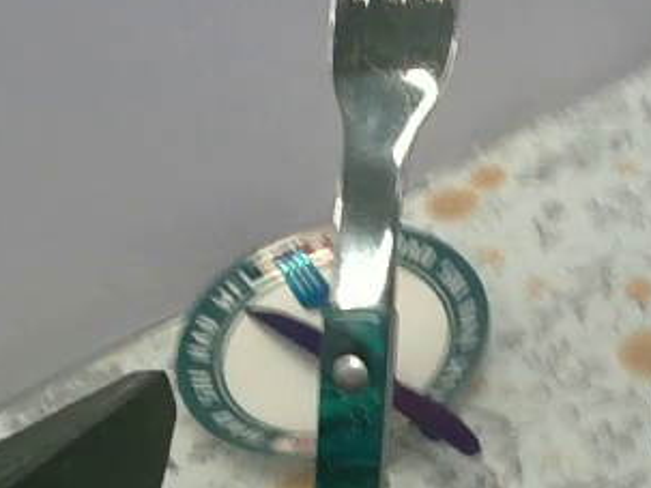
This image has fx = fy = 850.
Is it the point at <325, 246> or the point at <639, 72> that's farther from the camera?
point at <639, 72>
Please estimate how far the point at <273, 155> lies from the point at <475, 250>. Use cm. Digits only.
15.6
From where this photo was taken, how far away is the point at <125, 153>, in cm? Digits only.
54.9
